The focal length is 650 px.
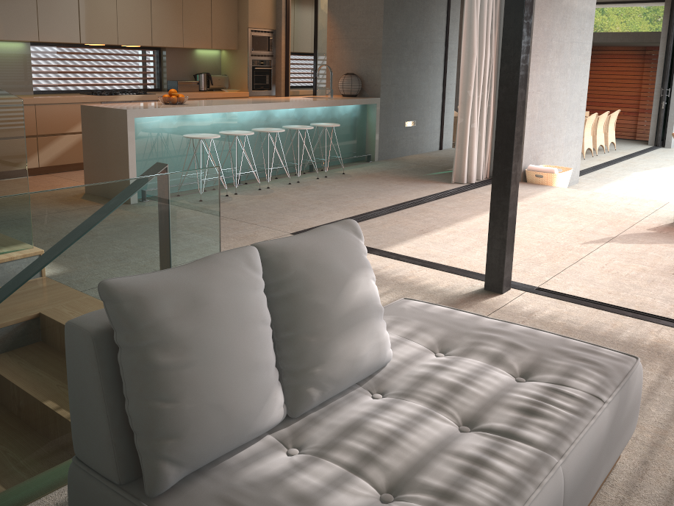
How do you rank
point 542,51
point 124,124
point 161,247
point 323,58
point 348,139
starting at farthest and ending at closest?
point 323,58 → point 348,139 → point 542,51 → point 124,124 → point 161,247

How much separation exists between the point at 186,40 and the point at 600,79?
47.3 feet

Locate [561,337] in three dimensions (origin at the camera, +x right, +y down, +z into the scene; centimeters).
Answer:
(82, 31, 244)

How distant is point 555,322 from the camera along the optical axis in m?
3.63

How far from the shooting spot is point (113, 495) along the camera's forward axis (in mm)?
1578

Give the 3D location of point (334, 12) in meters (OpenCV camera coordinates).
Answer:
(-0.04, -3.51, 9.20)

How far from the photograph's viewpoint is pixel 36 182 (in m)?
7.13

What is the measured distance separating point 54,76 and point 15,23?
1.09 metres

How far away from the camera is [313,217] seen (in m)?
5.85

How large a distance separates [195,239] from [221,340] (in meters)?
0.88

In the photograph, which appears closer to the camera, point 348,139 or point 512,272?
point 512,272

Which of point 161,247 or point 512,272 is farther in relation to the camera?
point 512,272

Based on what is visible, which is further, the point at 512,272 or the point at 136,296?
the point at 512,272

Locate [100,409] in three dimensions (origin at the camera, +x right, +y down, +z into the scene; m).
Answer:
(-0.56, 0.36, 1.56)

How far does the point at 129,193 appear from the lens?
7.02 feet

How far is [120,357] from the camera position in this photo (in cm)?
149

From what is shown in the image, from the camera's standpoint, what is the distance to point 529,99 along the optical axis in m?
7.77

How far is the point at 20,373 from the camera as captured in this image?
1981 mm

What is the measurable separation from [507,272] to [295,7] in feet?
25.9

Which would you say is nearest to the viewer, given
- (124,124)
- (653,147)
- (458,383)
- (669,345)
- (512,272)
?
(458,383)

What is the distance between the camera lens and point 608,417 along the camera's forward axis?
1.99 metres

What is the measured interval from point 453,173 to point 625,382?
18.6 feet

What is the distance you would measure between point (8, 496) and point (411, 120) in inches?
334
